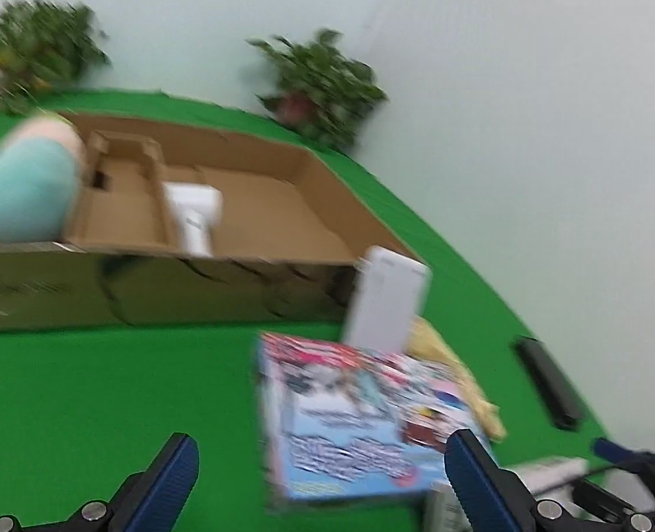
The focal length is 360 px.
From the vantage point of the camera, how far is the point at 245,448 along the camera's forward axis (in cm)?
21.1

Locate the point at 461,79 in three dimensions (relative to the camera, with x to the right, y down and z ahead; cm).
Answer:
(35.4, -51.8, 82.3)

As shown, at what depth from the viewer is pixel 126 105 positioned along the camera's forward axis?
78.9 centimetres

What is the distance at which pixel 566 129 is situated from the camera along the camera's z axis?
1.973ft

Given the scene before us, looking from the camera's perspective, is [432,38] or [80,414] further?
[432,38]

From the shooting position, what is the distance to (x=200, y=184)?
19.42 inches

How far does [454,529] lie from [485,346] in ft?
1.127

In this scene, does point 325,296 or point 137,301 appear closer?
point 137,301

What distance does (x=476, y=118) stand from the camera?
790 millimetres

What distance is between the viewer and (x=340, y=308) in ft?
1.145

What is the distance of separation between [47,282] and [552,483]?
1.245ft

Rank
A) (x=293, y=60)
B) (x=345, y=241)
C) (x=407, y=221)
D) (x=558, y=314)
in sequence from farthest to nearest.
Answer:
(x=293, y=60) → (x=407, y=221) → (x=558, y=314) → (x=345, y=241)

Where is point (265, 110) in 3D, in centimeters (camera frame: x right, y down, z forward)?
(-21.8, -57.3, 120.4)

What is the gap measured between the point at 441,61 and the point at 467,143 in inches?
11.57

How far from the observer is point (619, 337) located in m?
0.496

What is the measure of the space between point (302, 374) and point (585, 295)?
2.014ft

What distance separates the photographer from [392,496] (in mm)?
195

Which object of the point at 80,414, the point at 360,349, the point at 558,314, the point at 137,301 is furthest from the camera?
the point at 558,314

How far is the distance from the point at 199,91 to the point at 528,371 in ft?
3.954

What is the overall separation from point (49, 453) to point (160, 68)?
1.160m

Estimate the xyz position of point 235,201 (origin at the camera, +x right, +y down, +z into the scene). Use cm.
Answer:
(-12.7, -9.3, 48.8)

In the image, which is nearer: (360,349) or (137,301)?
(137,301)

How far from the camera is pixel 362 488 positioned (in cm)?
18.5
